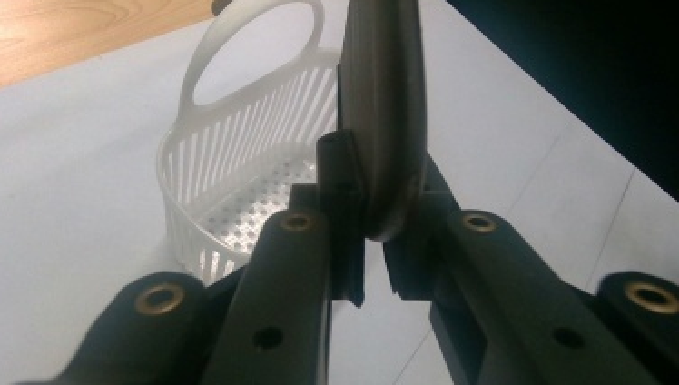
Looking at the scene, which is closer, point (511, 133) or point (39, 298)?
point (39, 298)

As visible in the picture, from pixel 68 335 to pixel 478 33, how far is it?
498 millimetres

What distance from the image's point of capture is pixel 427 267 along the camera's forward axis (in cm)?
8.7

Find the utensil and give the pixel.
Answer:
[382, 111]

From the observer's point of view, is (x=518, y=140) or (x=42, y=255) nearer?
(x=42, y=255)

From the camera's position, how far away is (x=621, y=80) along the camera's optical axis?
0.52 meters

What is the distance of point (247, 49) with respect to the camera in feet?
1.09

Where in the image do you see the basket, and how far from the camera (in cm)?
(229,166), 25.0 cm

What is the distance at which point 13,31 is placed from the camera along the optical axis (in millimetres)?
288

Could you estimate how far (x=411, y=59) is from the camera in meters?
0.07

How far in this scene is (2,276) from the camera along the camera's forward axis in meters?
0.20

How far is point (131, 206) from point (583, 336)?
0.799 feet

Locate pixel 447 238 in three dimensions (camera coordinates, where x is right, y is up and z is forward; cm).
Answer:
(2.2, -0.9, 8.0)

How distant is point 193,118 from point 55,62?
195 mm

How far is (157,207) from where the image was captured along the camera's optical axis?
0.24 m

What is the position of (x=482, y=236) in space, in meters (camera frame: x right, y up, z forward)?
(0.028, -0.009, 0.076)

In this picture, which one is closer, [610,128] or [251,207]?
[251,207]

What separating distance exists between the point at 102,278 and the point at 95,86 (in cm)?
13.7

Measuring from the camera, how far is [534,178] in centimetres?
38.6
